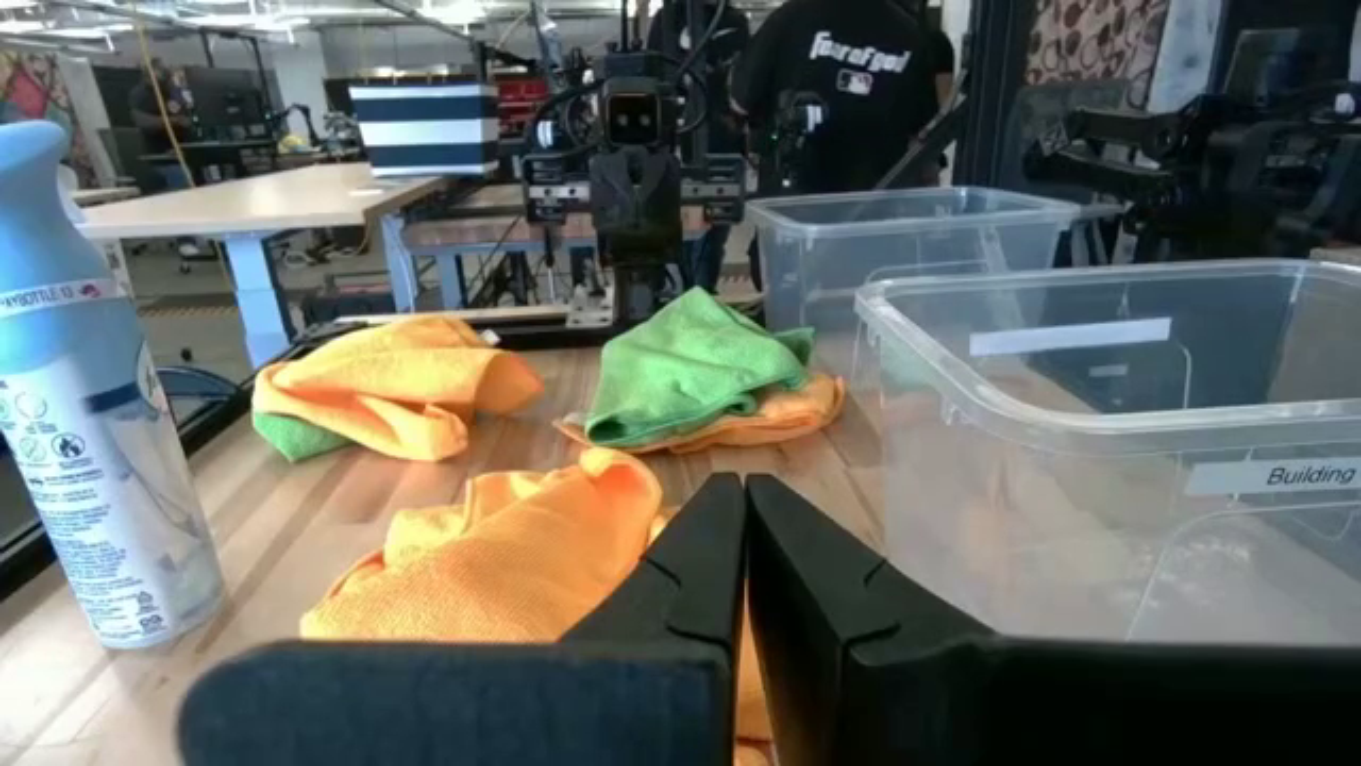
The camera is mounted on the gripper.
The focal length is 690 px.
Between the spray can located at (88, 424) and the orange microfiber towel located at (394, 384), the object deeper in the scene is the orange microfiber towel.
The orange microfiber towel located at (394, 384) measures 6.8 inches across.
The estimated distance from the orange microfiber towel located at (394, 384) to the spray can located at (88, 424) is 9.7 inches.
